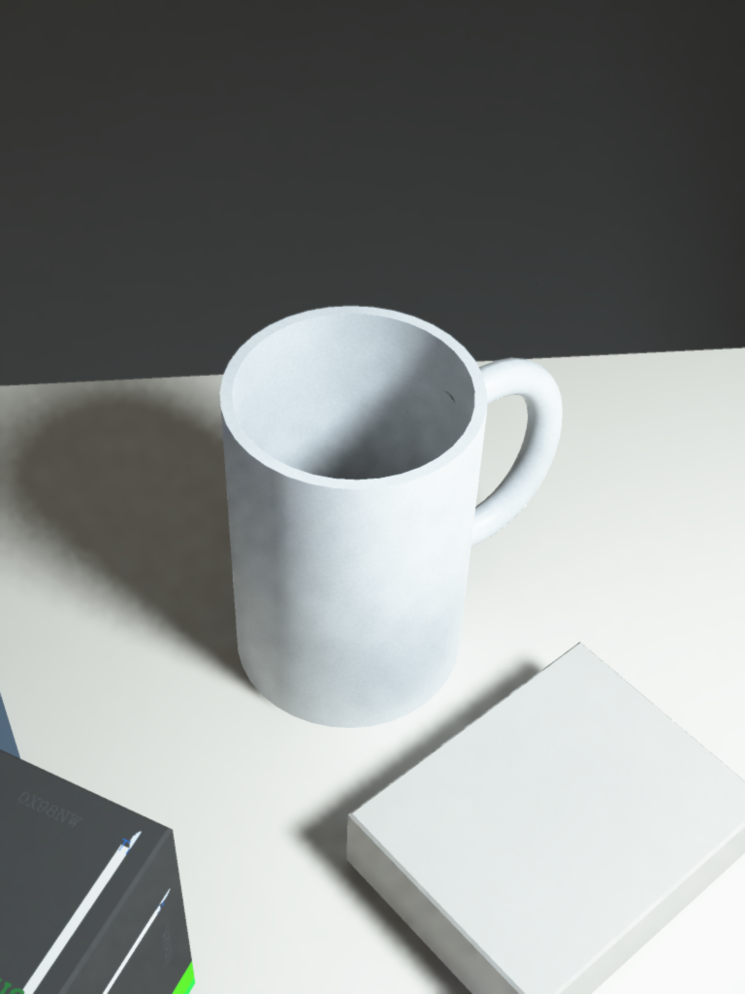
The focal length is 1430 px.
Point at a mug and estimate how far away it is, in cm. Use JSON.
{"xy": [372, 547], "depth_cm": 34.7}
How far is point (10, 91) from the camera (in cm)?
180.3
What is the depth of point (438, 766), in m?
0.367
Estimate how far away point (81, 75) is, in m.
1.834
